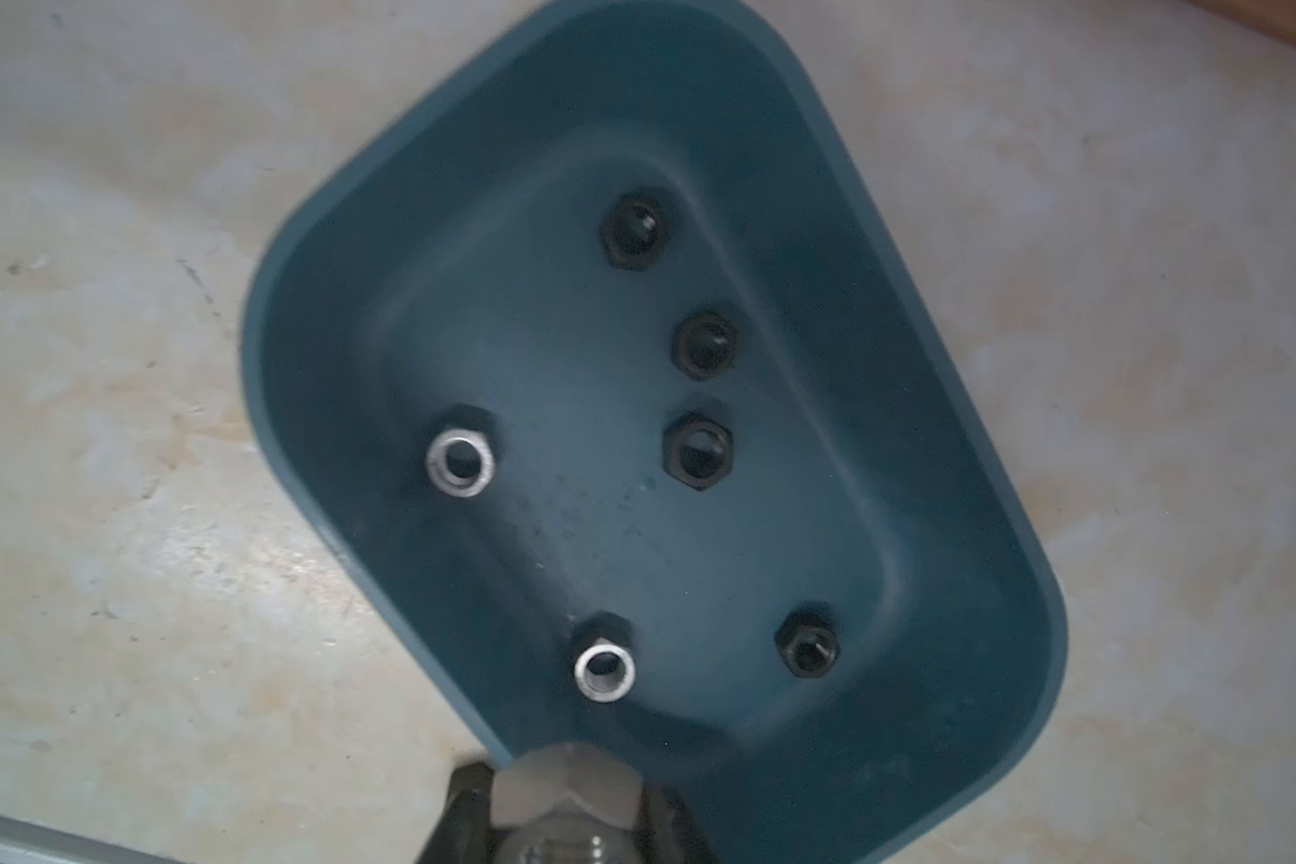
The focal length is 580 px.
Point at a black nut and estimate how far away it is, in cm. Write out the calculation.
Position in the image: (698, 444)
Endpoints: (666, 432), (730, 471)
Size in pixels = √((730 − 666)² + (471 − 432)²) = 75 px
Real size ≈ 2.8 cm
Distance from the camera = focal length × real size / size in pixels = 580 × 2.8 / 75 = 21.7 cm
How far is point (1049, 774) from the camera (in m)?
0.27
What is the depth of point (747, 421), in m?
0.23
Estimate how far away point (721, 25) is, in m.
0.14
